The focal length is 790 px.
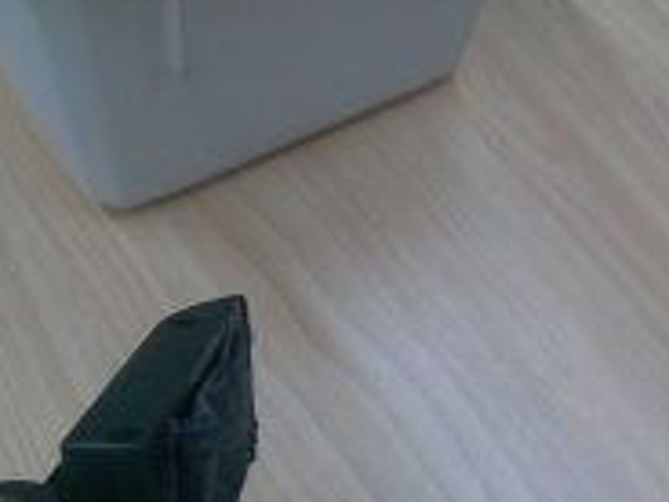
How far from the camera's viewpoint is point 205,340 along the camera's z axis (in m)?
0.09

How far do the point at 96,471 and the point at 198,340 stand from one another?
2.3cm

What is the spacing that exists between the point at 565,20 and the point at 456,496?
0.22m

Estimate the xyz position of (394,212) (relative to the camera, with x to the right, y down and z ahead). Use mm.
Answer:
(22, -13, 286)

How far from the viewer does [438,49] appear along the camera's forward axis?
0.29m

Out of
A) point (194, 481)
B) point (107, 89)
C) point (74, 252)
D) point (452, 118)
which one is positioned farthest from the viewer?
point (452, 118)

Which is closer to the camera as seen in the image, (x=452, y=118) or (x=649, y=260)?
(x=649, y=260)

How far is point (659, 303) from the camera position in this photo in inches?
10.90

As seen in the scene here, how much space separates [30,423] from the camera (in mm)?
233

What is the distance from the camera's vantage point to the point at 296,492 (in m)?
0.23

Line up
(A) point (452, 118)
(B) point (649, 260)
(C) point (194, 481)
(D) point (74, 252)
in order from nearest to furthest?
(C) point (194, 481)
(D) point (74, 252)
(B) point (649, 260)
(A) point (452, 118)

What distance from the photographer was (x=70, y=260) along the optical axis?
262 millimetres

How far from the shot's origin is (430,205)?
11.36 inches

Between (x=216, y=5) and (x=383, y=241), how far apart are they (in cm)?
10.1

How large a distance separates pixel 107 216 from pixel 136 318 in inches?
1.56

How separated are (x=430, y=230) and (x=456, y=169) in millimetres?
31

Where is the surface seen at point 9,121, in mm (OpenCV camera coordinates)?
(-112, -44, 288)

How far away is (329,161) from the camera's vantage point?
0.965 feet

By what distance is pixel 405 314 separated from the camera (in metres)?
0.26

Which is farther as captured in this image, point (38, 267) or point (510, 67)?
point (510, 67)

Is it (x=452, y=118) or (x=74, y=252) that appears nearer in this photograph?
(x=74, y=252)

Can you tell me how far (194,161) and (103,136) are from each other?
0.04 meters

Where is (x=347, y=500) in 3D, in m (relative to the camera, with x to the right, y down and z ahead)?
(0.004, 0.073, 0.230)
